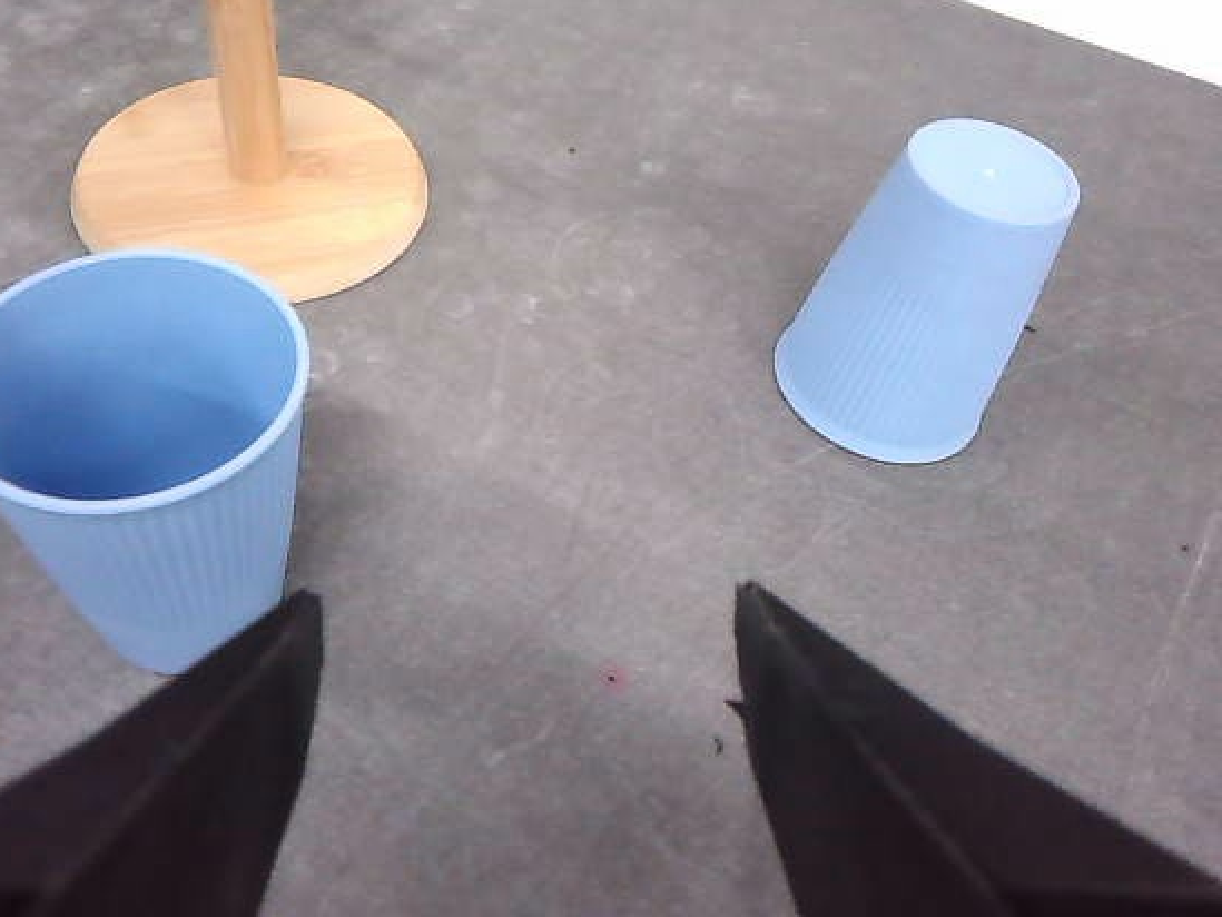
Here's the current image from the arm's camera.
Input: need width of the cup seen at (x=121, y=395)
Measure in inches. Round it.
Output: A grasp on the cup seen at (x=121, y=395) requires a jaw opening of about 3 in.
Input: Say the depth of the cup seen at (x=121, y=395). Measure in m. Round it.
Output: The cup seen at (x=121, y=395) sits 0.29 m from the camera.
